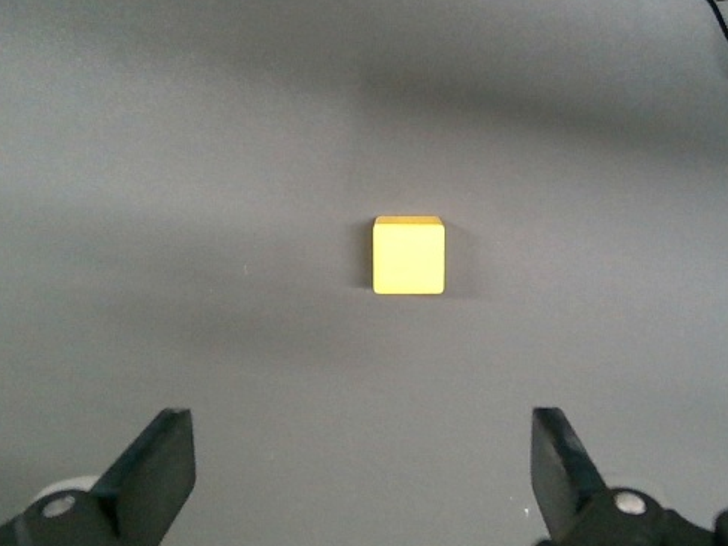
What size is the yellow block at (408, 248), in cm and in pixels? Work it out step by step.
True size ~ 5.4 cm
Opposite edges: (408, 217), (408, 293)
Size in pixels = 293 - 217 = 76 px
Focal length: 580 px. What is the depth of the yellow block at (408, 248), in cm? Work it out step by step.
Depth = focal length * true size / size in pixels = 580 * 5.4 / 76 = 41.2 cm
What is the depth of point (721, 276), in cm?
45.9
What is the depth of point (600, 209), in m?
0.454
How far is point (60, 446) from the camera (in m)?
0.480
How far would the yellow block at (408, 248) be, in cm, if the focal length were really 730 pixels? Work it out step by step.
Depth = focal length * true size / size in pixels = 730 * 5.4 / 76 = 51.9 cm
